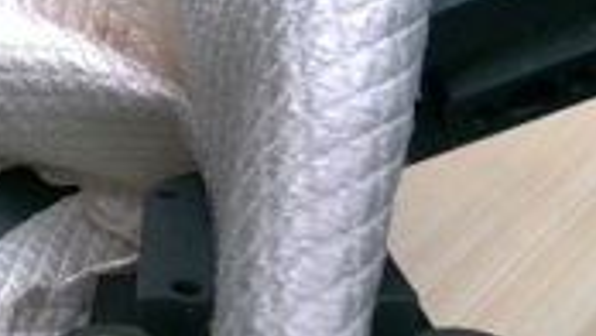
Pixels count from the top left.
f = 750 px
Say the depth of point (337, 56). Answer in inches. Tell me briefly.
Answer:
Depth: 2.9in.
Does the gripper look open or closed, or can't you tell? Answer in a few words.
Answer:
can't tell
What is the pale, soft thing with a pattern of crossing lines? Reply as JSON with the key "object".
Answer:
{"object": "cloth"}
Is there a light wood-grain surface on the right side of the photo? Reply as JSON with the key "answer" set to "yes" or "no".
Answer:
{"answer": "yes"}
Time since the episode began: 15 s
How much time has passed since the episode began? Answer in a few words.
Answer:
15 s
